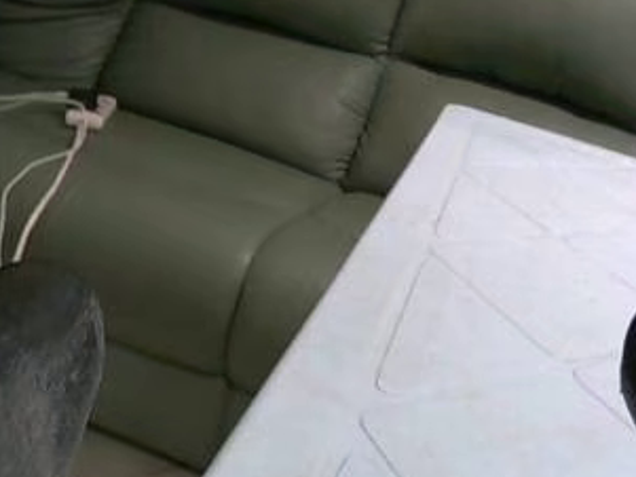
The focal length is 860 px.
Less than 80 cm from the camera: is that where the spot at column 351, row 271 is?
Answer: Yes
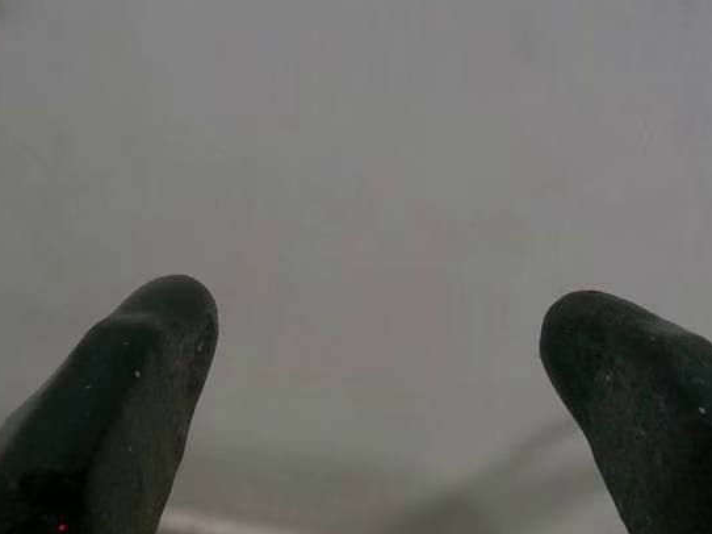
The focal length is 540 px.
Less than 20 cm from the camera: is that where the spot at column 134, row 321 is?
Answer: Yes
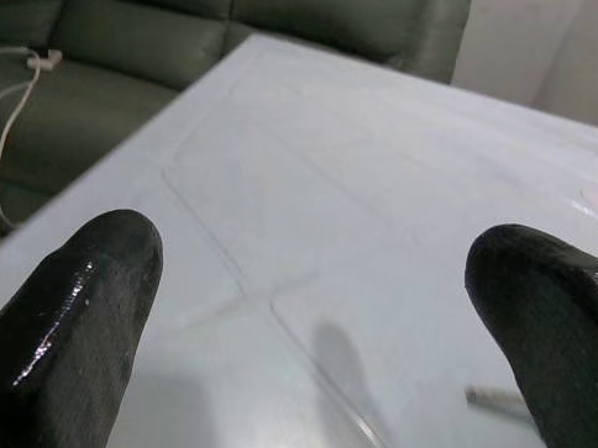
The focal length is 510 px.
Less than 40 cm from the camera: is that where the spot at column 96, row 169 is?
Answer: Yes
